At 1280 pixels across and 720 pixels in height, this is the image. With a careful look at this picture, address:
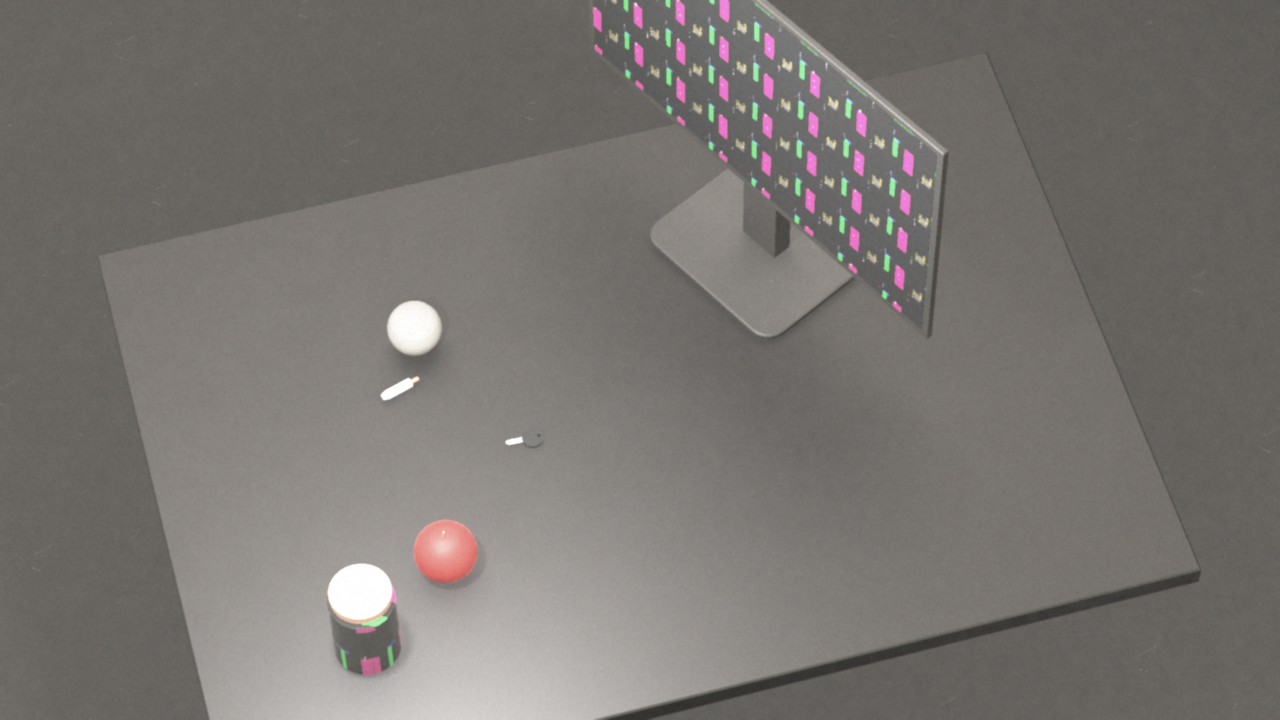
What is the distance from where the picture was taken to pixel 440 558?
4269 mm

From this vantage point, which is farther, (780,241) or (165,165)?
(165,165)

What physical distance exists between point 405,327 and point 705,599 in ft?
1.594

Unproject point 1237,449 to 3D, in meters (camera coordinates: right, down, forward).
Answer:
(0.856, 0.128, 5.447)

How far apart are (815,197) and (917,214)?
201mm

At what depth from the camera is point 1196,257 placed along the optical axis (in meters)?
5.633

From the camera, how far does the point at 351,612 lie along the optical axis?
4.151m

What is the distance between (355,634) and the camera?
4172 mm

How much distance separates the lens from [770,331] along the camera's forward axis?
4491mm

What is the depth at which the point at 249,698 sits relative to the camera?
166.94 inches

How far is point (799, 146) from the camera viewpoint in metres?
4.296

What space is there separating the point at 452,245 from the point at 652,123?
49.19 inches

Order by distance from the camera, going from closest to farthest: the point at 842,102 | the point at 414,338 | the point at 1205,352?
the point at 842,102
the point at 414,338
the point at 1205,352

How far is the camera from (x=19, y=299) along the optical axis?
5618mm

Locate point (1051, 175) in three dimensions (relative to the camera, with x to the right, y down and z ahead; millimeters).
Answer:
(619, -278, 5719)

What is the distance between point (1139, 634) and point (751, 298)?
1.053 m

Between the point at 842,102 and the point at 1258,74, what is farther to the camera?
the point at 1258,74
